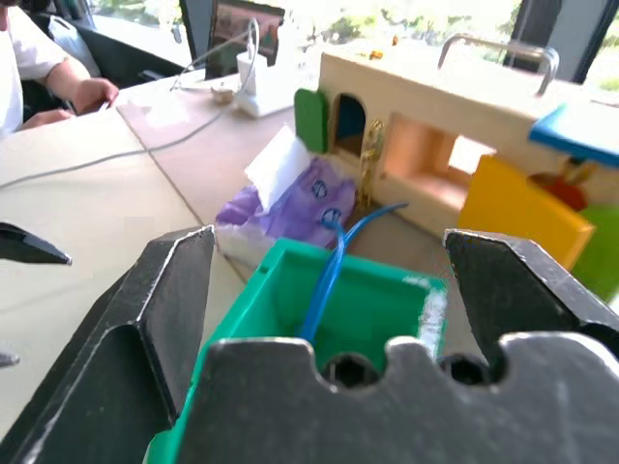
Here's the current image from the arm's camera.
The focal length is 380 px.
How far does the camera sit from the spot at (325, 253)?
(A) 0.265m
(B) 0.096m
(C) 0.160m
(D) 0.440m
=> A
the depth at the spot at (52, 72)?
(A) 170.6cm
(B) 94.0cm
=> B
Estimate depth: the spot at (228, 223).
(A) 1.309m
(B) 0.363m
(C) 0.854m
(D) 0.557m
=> B
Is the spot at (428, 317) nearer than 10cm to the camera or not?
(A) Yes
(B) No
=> B
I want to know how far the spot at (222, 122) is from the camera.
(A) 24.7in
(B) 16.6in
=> A
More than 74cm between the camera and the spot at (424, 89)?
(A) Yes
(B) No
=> B
